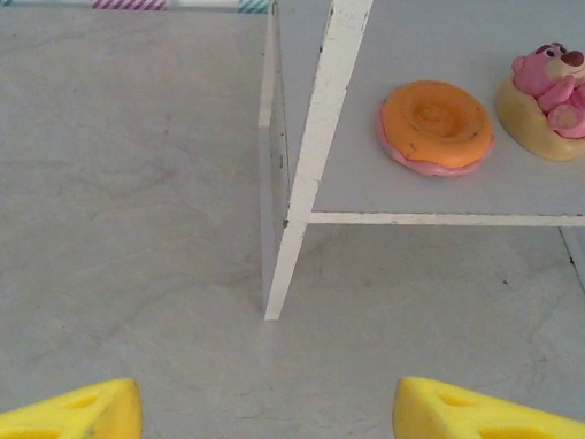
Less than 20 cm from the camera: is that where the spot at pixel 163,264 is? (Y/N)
N.

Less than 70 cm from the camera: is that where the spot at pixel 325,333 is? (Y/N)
Y.

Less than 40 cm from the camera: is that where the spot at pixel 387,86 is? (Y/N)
Y.

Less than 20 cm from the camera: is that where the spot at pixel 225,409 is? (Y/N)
N.

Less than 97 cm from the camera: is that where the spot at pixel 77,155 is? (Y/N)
Y.

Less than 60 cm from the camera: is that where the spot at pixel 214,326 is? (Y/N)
Y.

